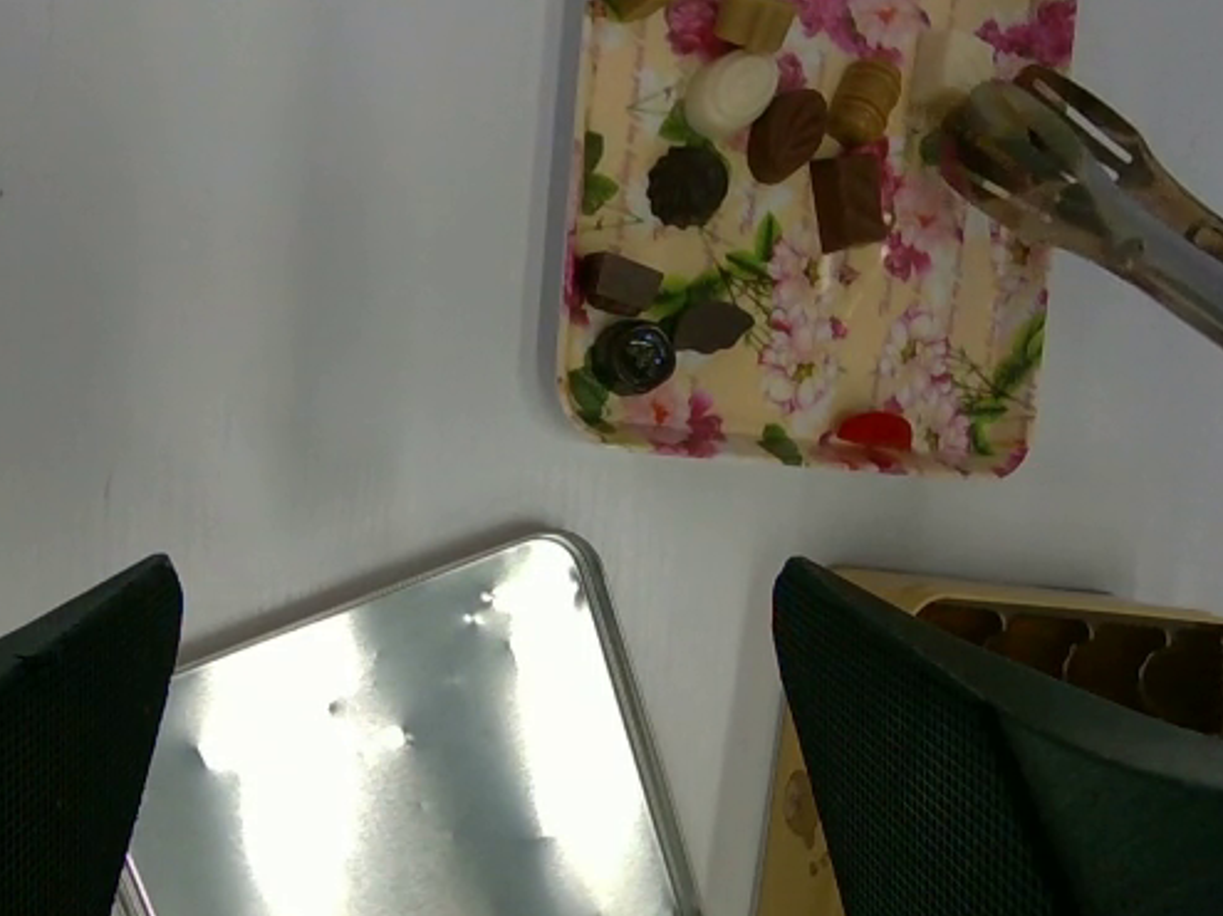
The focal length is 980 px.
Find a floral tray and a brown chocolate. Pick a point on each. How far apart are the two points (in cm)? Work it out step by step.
Floral tray: pixel (922, 325), depth ~ 39.1 cm
Brown chocolate: pixel (850, 214), depth ~ 36.0 cm
Offset across the image ~ 5.5 cm
Depth offset = 39.1 - 36.0 = 3.1 cm
Straight-line distance = sqrt(offset across the image**2 + depth offset**2) = sqrt(5.5**2 + 3.1**2) = 6.3 cm
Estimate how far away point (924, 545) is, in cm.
40.2
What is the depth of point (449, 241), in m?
0.330
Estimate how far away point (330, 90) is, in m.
0.314
